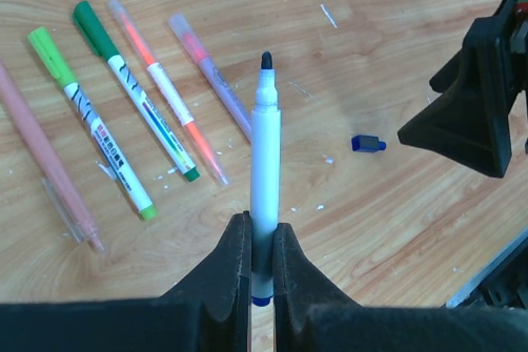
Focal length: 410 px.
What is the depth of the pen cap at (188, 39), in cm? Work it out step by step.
Physical span ≈ 3.8 cm
Opposite edges: (173, 16), (202, 59)
Span in pixels = √((202 - 173)² + (59 - 16)²) = 52 px
Depth = focal length × physical span / span in pixels = 410 × 3.8 / 52 = 30.0 cm
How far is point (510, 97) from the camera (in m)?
0.221
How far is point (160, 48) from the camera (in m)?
0.304
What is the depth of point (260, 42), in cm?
34.8
